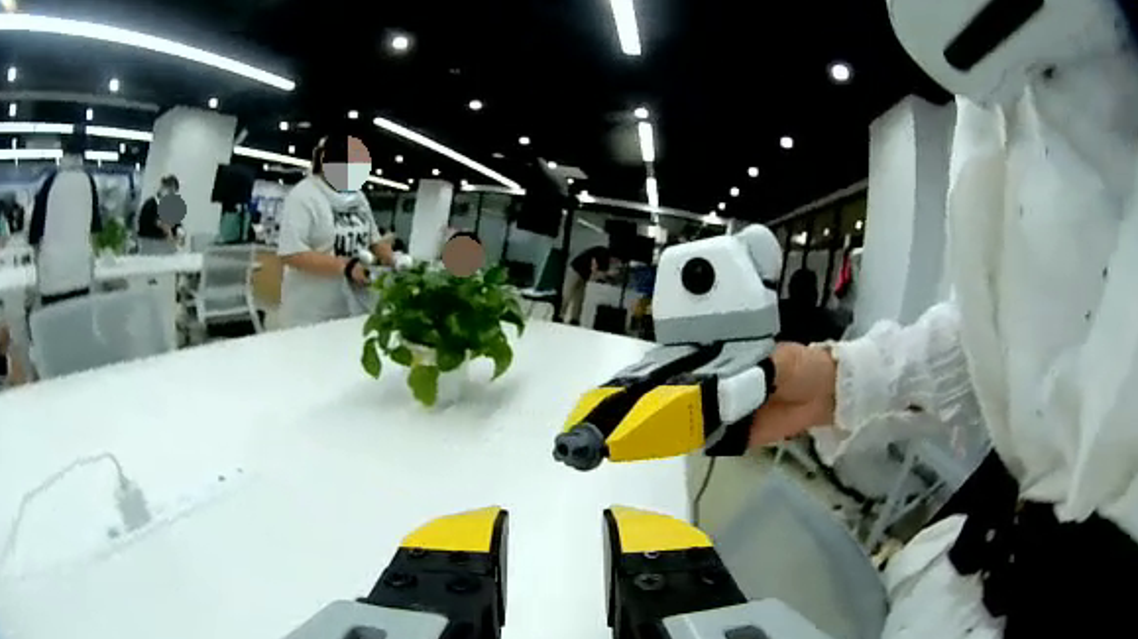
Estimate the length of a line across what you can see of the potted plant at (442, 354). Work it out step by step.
Physical size: about 26.1 cm
Endpoints: (441, 400), (445, 270)
Apparent size = sqrt((445 - 441)^2 + (400 - 270)^2) = 130 px
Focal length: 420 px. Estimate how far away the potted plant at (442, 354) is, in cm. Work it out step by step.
Distance from the camera = focal length * physical size / apparent size = 420 * 26.1 / 130 = 84.3 cm
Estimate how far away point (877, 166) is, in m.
2.188
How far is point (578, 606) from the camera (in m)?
0.372
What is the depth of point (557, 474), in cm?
65.4
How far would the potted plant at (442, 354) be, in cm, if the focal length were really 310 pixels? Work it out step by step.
Distance from the camera = focal length * physical size / apparent size = 310 * 26.1 / 130 = 62.2 cm
